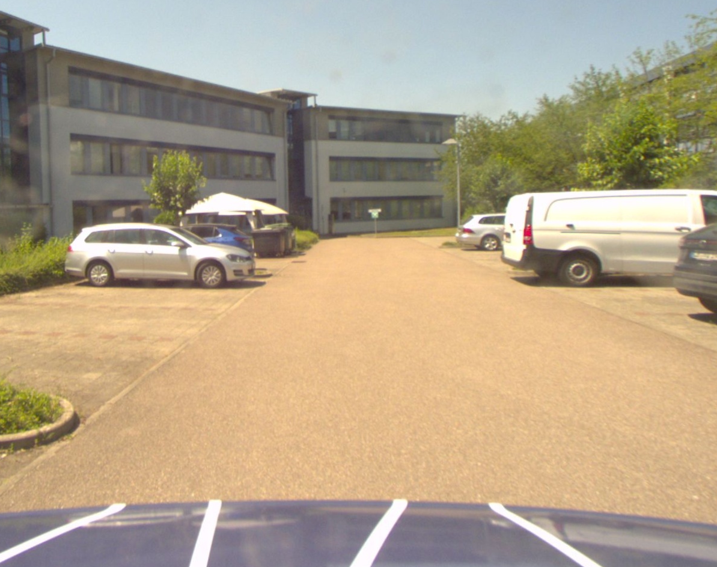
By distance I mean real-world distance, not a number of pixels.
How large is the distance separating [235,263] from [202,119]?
22563 millimetres

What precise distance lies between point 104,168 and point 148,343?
70.0 feet

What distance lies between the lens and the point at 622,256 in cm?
1191

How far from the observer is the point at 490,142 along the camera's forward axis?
111 ft

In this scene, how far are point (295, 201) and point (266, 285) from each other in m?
28.1

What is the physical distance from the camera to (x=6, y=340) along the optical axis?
6.88 metres

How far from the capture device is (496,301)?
11109mm

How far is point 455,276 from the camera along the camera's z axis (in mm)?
15111

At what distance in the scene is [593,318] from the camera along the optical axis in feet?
31.3

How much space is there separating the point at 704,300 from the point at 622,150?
22.1 feet

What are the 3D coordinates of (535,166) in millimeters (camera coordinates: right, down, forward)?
(9079, -6465, 32757)

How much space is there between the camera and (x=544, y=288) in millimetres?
13002

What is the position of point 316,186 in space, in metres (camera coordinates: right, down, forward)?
(-3.47, -7.39, 42.20)

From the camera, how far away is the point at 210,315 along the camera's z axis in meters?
9.32

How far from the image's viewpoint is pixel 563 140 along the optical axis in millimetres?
32721

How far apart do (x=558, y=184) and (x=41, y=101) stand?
91.5ft

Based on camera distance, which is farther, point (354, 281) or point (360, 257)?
point (360, 257)

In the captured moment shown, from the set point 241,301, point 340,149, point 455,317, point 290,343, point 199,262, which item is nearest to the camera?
point 290,343

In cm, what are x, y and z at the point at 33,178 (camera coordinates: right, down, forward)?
(-1480, -469, 2206)

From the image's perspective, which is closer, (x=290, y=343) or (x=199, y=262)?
(x=290, y=343)

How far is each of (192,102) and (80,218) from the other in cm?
965

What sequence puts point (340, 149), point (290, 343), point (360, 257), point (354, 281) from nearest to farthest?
point (290, 343), point (354, 281), point (360, 257), point (340, 149)

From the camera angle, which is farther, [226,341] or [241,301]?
[241,301]
